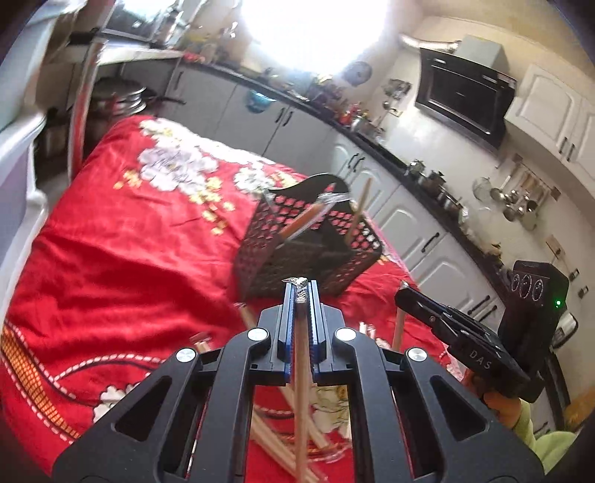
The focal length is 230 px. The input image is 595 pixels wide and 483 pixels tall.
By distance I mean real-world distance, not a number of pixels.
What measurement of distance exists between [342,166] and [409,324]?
1.325 metres

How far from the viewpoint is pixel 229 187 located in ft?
1.405

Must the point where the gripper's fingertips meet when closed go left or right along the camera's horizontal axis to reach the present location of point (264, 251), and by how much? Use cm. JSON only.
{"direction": "left", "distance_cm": 3.4}

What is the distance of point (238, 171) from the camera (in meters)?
0.477

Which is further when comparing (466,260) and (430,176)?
(430,176)

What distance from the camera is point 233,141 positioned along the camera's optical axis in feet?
4.882

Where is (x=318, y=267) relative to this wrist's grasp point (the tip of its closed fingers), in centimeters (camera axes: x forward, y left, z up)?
(15.1, -2.6, -0.2)

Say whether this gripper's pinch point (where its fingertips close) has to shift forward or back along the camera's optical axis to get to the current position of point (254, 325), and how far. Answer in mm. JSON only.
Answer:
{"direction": "forward", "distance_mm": 117}

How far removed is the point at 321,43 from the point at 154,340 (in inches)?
93.54

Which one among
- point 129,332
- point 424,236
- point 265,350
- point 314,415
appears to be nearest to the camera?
point 265,350

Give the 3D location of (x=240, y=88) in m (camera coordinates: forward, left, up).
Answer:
(1.221, 0.362, 0.958)

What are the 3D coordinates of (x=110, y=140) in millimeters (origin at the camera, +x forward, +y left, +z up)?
(317, 377, 197)

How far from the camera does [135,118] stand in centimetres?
40.1

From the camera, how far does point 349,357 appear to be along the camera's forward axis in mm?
70

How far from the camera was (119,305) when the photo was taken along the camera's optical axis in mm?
174

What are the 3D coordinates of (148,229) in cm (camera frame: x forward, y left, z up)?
(25.8, 19.7, 1.1)

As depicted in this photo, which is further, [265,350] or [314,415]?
[314,415]

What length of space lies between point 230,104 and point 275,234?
1.432m

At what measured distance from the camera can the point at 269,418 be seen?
0.171 meters

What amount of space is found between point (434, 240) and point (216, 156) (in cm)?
98.6

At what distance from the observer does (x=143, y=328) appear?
0.565 feet

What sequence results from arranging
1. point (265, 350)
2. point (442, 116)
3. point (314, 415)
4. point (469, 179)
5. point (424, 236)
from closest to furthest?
point (265, 350)
point (314, 415)
point (424, 236)
point (469, 179)
point (442, 116)

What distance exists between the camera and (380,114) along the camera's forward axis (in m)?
1.932

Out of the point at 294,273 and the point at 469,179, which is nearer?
the point at 294,273

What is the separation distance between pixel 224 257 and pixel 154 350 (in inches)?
6.43

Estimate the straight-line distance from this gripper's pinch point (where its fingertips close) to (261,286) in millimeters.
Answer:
147

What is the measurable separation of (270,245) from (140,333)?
161mm
